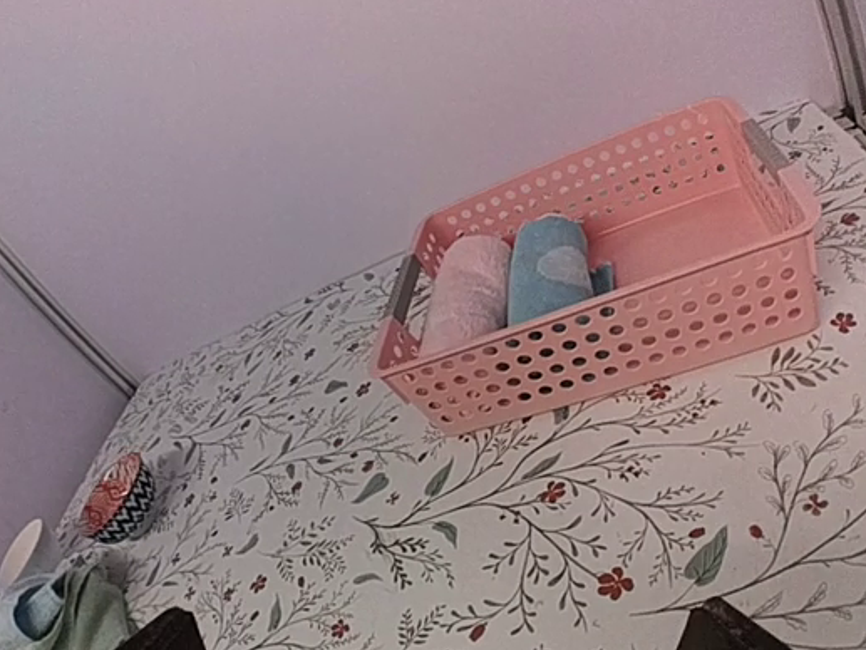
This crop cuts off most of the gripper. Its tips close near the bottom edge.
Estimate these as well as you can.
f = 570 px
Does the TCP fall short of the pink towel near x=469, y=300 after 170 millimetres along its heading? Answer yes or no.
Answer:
yes
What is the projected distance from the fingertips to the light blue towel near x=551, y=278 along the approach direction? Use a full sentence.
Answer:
The remaining forward travel before the fingers are even with the light blue towel near x=551, y=278 is 309 millimetres.
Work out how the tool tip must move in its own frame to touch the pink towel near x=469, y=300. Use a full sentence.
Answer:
Measured from the fingertips in the gripper's frame, the pink towel near x=469, y=300 lies 24 millimetres right, 55 millimetres down and 327 millimetres forward.
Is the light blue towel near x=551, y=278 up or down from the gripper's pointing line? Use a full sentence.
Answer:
To aim directly at the light blue towel near x=551, y=278, the end effector must shift, in its own frame, down.
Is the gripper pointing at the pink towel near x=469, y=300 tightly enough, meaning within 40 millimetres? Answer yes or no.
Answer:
no
